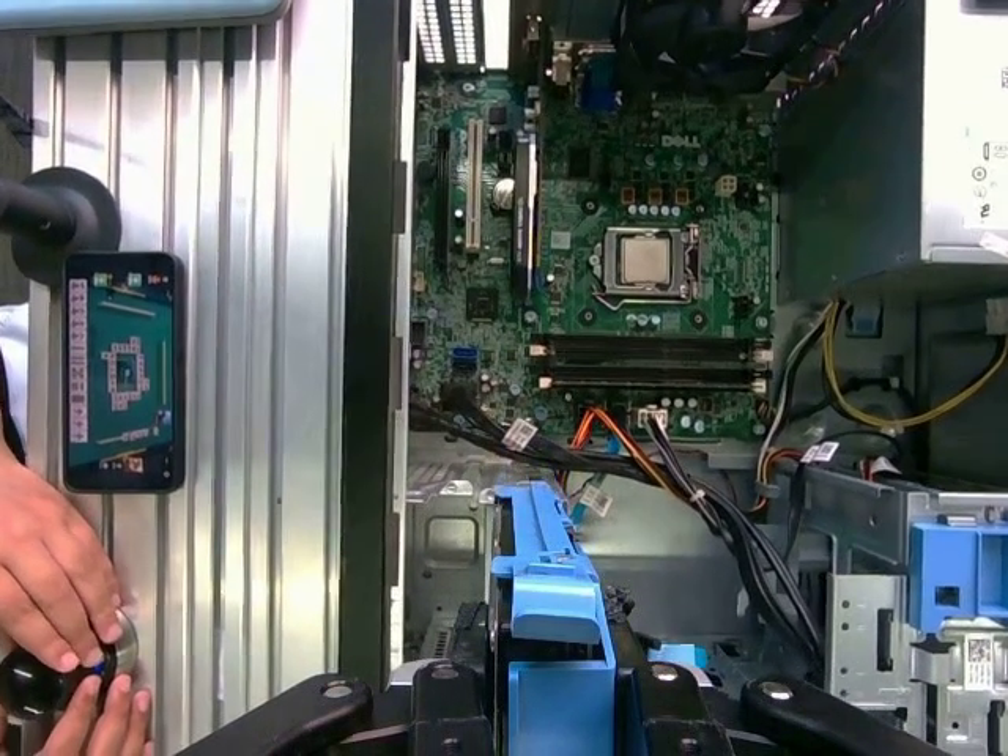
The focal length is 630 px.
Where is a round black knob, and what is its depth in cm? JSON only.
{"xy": [63, 685], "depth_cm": 40.0}
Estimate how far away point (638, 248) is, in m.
0.416
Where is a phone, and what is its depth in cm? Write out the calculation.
Position in the image: (123, 369)
Edges: (123, 252), (123, 492)
Size in pixels = 492 − 252 = 240 px
True size ≈ 16.4 cm
Distance = focal length × true size / size in pixels = 630 × 16.4 / 240 = 43.0 cm
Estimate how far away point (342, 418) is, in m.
0.263
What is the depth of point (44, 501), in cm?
41.3
